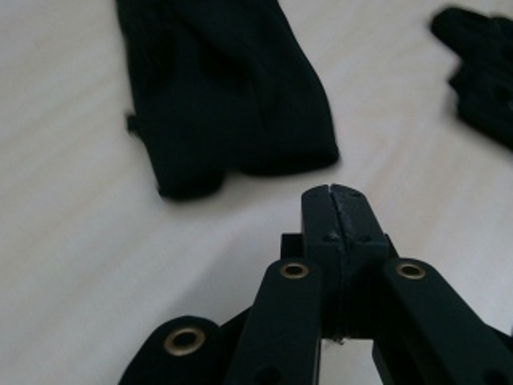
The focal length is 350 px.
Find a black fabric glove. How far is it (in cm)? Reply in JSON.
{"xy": [233, 111], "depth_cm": 15.8}
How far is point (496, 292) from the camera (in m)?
0.149
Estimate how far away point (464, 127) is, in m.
0.190
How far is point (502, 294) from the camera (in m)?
0.149
